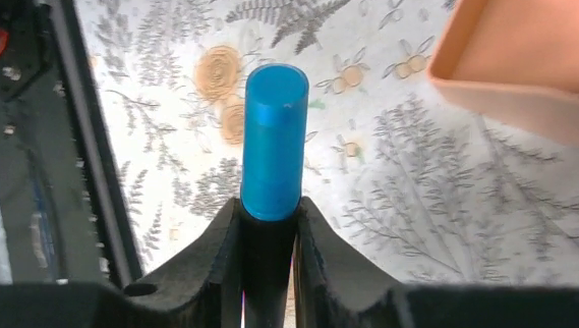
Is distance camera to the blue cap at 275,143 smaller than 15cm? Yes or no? yes
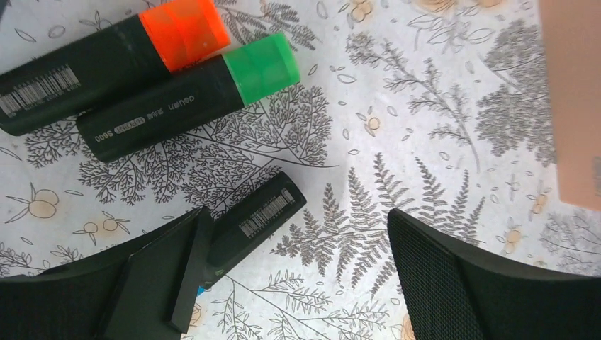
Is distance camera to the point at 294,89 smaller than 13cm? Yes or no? no
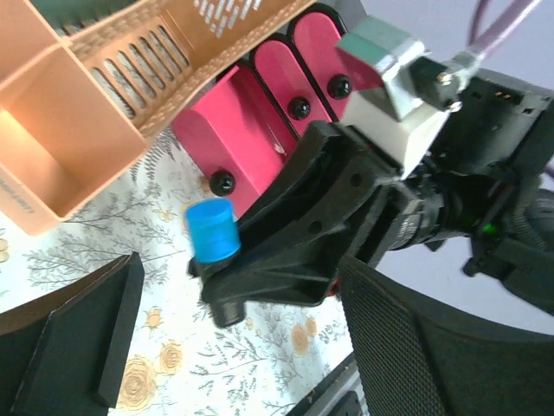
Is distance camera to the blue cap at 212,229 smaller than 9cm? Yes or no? no
